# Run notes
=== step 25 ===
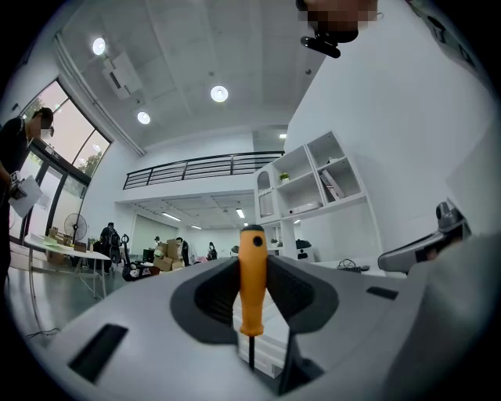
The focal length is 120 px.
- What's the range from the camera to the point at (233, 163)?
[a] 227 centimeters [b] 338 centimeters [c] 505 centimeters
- b
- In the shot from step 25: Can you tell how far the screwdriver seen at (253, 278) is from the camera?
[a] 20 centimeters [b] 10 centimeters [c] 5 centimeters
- b
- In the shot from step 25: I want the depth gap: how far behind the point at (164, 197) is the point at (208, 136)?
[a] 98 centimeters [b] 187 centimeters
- a
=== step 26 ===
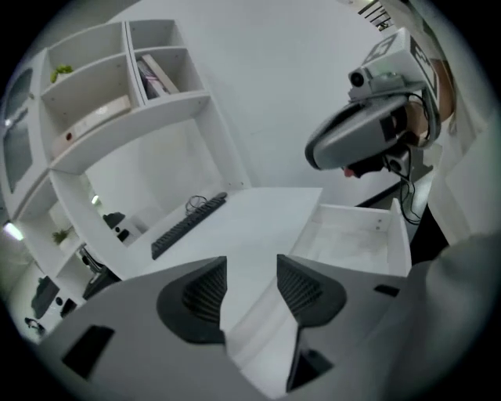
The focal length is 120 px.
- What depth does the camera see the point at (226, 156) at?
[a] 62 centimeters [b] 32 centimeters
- a
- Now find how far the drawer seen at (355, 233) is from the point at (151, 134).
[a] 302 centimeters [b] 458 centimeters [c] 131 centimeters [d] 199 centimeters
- c
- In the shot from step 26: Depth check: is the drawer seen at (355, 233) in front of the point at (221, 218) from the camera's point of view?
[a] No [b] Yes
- b
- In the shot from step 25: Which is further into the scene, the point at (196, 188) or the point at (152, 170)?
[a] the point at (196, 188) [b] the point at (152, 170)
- b
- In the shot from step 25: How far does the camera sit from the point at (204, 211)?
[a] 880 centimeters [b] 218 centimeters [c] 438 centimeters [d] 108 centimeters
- c
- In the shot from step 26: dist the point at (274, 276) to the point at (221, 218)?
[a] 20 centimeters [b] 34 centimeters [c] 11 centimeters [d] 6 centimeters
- b
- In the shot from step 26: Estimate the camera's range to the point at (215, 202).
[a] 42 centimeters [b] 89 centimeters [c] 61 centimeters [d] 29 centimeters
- c
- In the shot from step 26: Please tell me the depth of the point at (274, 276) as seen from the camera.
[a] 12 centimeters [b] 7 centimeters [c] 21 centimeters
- c
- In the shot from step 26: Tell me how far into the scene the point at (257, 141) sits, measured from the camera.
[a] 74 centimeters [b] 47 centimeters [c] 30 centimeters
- a
